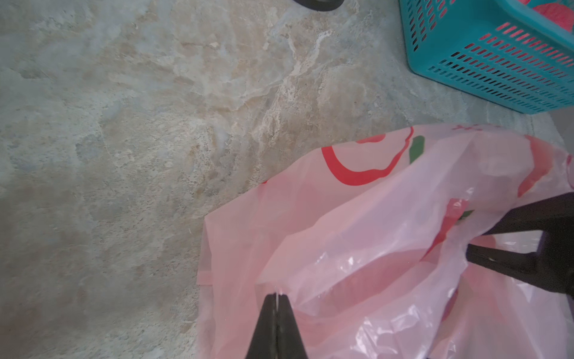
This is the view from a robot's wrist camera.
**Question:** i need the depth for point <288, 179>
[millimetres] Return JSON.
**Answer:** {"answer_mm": 180}

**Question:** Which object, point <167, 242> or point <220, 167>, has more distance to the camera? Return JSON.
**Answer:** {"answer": "point <220, 167>"}

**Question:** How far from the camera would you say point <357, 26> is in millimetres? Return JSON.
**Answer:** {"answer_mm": 257}

